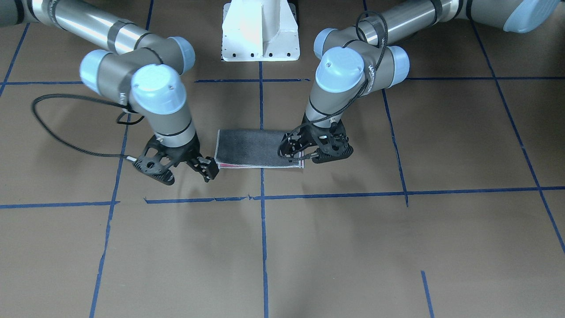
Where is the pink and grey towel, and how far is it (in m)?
(235, 148), 0.883 m
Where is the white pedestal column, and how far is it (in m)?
(253, 30), 1.006 m
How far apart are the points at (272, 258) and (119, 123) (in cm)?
59.7
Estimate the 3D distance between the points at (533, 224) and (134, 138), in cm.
114.6
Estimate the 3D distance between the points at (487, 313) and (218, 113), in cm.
89.0
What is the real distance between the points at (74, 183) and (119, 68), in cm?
47.6
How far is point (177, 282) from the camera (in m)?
0.739
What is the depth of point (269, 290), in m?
0.738
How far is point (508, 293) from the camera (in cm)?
75.6
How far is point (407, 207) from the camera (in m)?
0.841
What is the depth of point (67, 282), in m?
0.729
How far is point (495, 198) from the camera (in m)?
0.860
